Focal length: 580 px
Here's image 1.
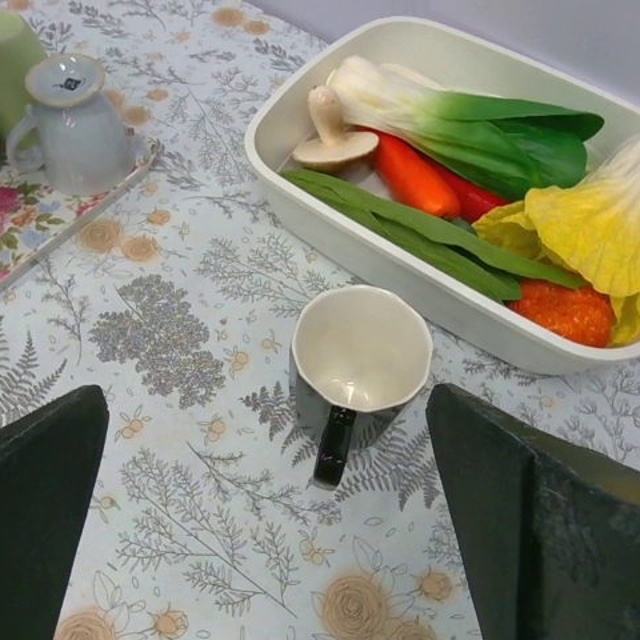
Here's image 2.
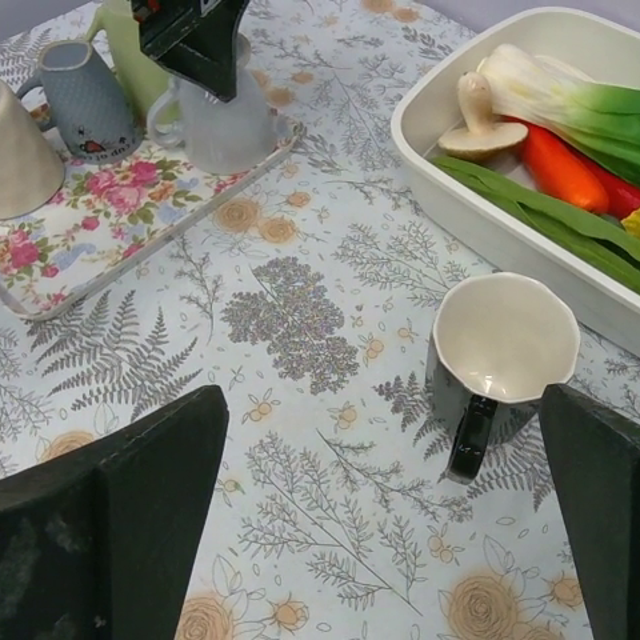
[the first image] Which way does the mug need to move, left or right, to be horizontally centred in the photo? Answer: Right.
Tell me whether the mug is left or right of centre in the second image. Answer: Right.
